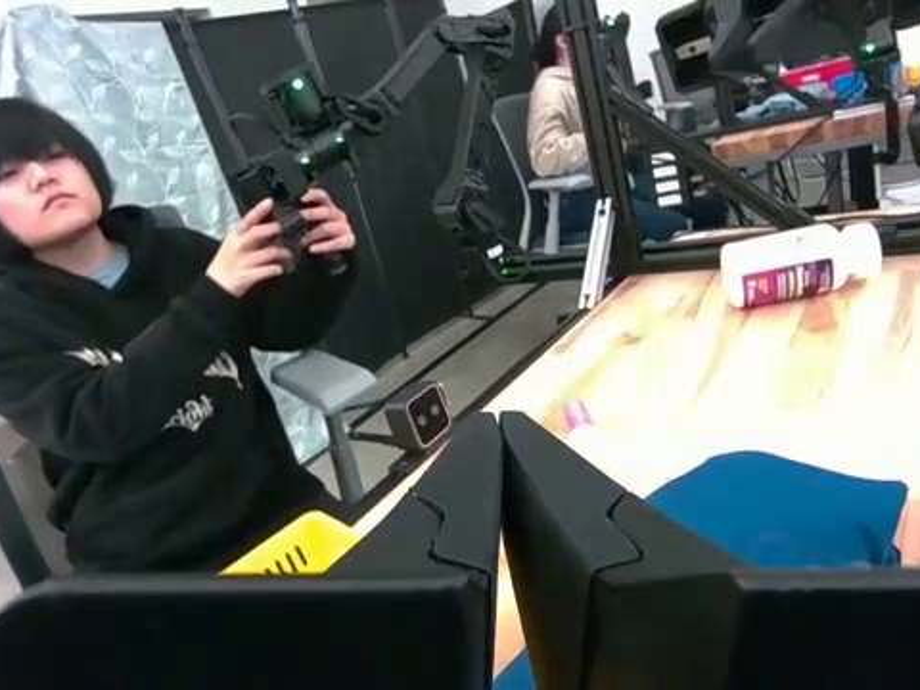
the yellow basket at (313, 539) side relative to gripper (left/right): left
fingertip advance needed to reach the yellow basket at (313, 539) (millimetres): 215
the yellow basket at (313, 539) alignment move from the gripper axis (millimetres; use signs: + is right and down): [-93, 189]
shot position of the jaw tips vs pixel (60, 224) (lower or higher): lower
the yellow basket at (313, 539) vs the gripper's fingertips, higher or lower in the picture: lower
